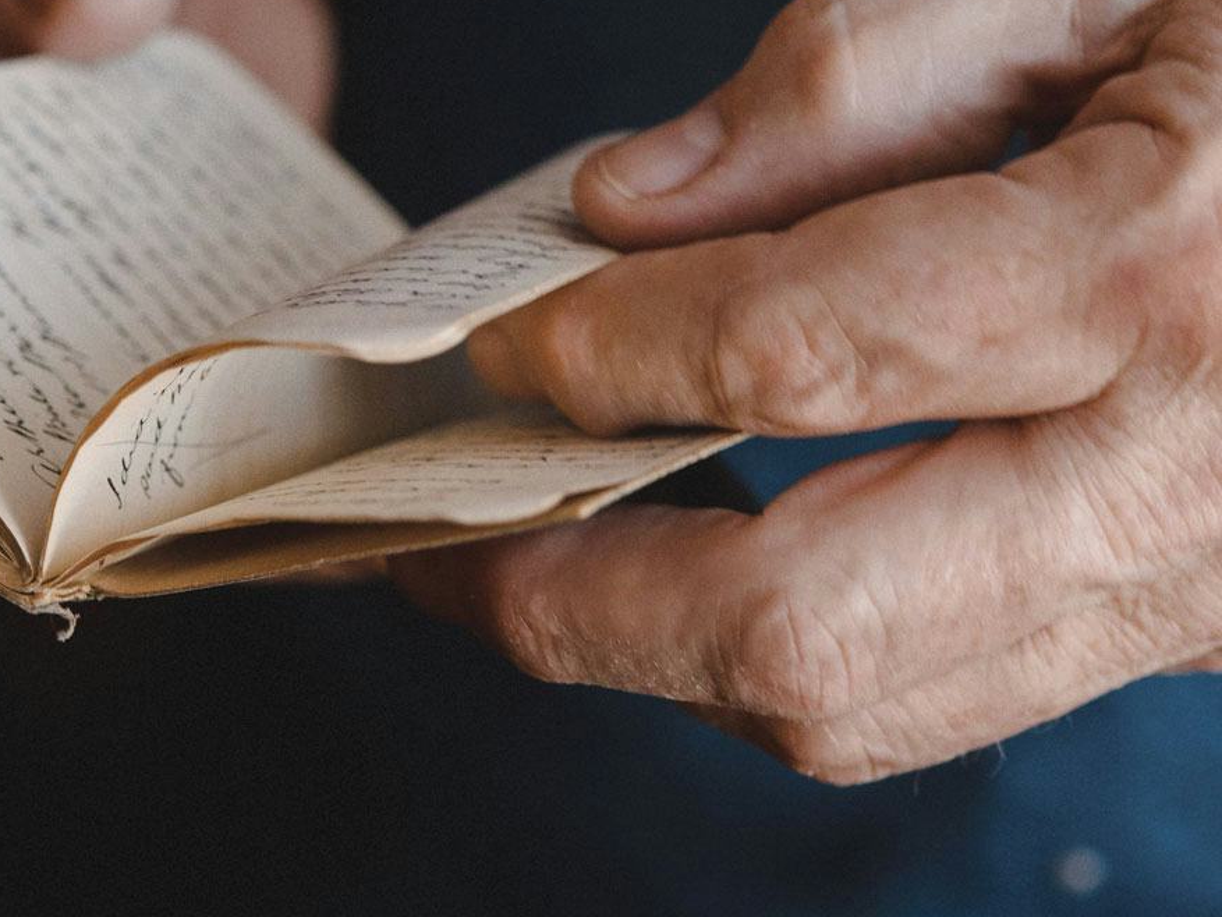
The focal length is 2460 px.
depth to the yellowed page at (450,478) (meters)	0.300
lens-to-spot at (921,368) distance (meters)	0.301
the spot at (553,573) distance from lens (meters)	0.328
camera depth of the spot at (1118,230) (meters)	0.297
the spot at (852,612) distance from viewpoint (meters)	0.310
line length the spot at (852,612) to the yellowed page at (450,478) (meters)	0.054
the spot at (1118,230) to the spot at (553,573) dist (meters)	0.088
